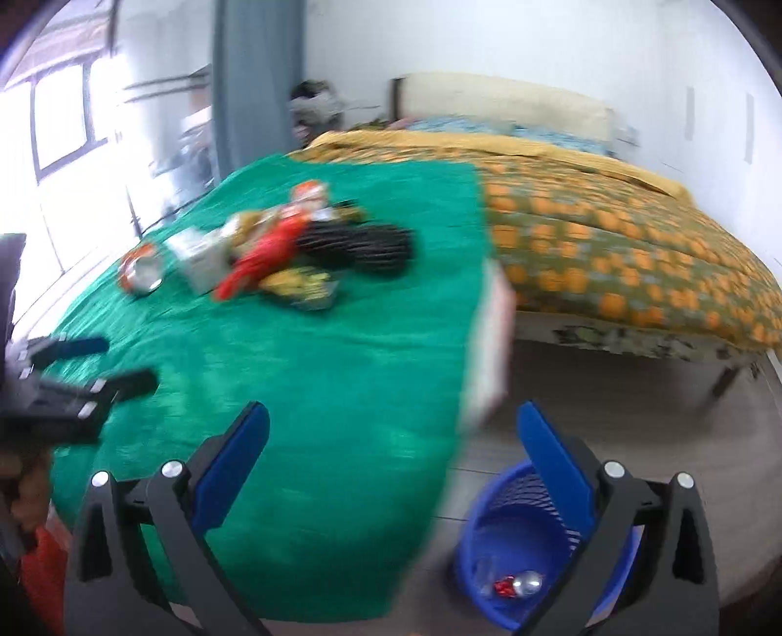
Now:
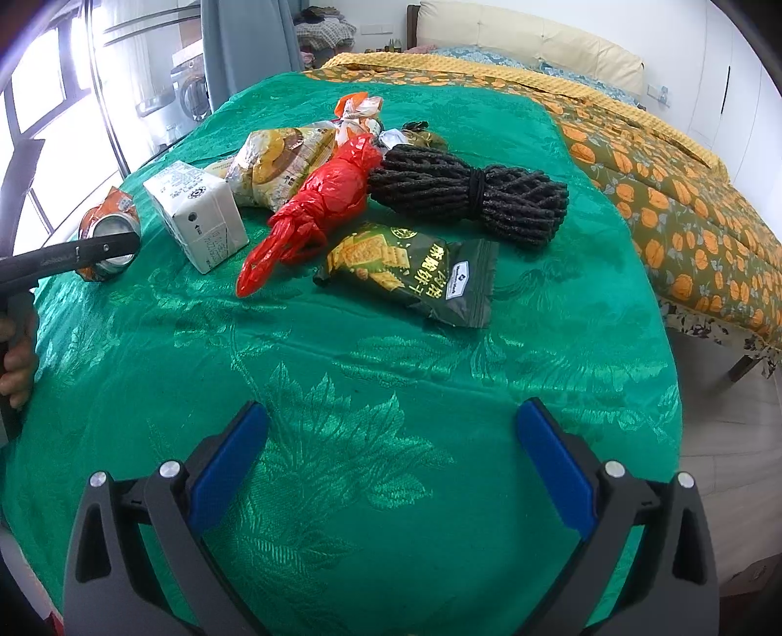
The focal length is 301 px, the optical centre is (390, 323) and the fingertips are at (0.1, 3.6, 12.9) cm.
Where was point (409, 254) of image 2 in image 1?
[307, 279]
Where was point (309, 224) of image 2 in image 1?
[255, 266]
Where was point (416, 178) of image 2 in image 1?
[317, 239]
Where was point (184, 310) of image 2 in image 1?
[187, 311]
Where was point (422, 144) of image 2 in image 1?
[342, 217]
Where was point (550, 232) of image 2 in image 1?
[398, 261]
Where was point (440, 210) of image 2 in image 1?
[332, 256]
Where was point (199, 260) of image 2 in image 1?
[198, 286]
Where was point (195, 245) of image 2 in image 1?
[197, 278]
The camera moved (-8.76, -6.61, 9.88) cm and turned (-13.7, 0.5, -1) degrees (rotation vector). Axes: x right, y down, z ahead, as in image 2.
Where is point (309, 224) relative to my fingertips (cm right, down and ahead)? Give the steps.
Same point in image 1: (255, 266)
Lens distortion: too large to triangulate
Estimated depth ≈ 14.0 cm
Right of the camera ≈ -4.0 cm
Down from the camera ≈ -4.9 cm
Offset = (right, down, depth) - fingertips = (-4.0, -4.9, 14.0) - (0.1, 3.6, 12.9) = (-4.1, -8.5, 1.1) cm
Between the fingers? no
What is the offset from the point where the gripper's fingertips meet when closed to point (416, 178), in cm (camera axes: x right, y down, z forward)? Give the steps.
Same point in image 1: (317, 239)
Lens distortion: too large to triangulate
Estimated depth ≈ 15.5 cm
Right of the camera ≈ 1.4 cm
Down from the camera ≈ -8.1 cm
Offset = (right, down, depth) - fingertips = (1.4, -8.1, 15.5) - (0.1, 3.6, 12.9) = (1.3, -11.7, 2.6) cm
Between the fingers? no
